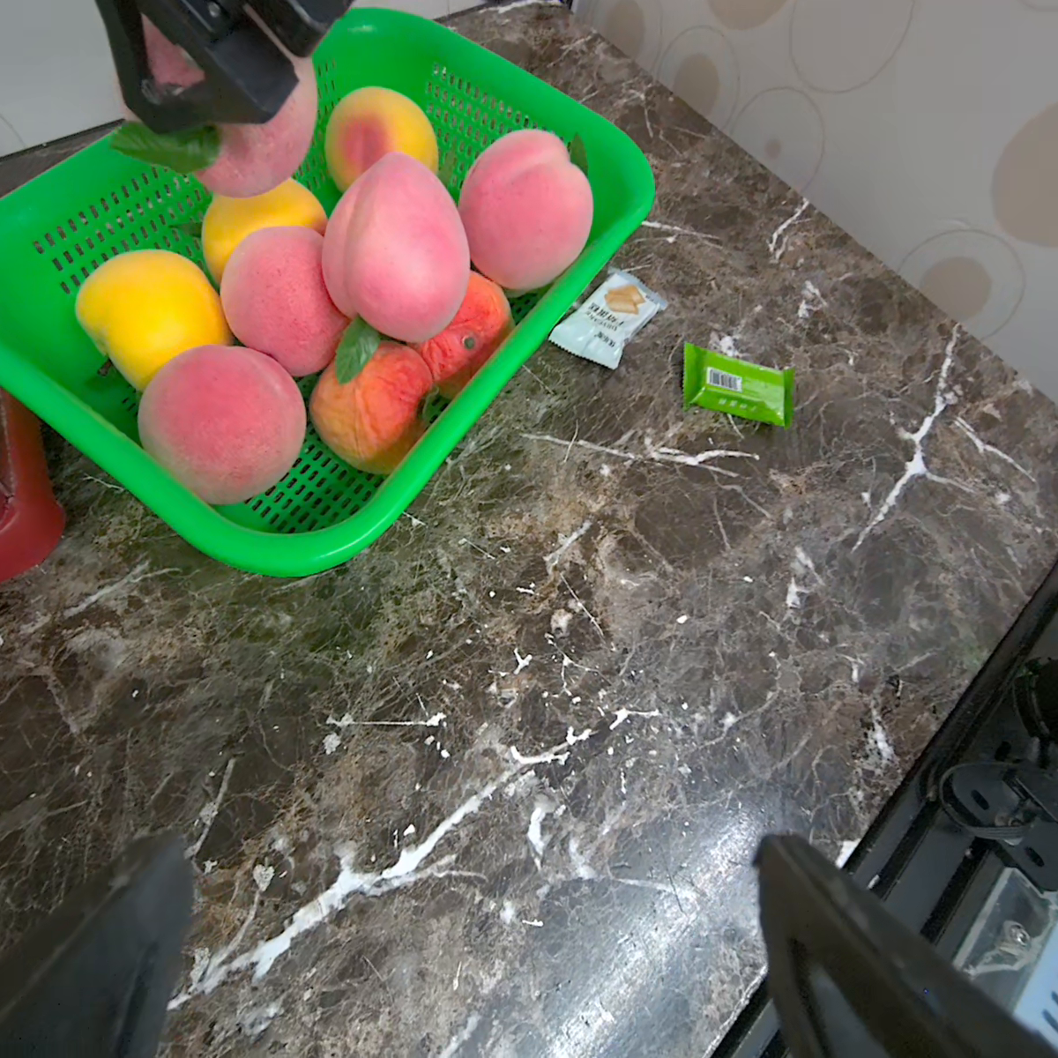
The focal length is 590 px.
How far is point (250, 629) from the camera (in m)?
0.33
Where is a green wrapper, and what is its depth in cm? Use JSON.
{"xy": [735, 387], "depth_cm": 43.2}
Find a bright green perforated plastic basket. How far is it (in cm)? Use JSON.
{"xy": [107, 204], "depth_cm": 34.1}
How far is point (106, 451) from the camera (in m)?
0.26
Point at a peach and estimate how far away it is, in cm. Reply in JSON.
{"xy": [224, 402], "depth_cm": 28.9}
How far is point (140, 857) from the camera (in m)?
0.08
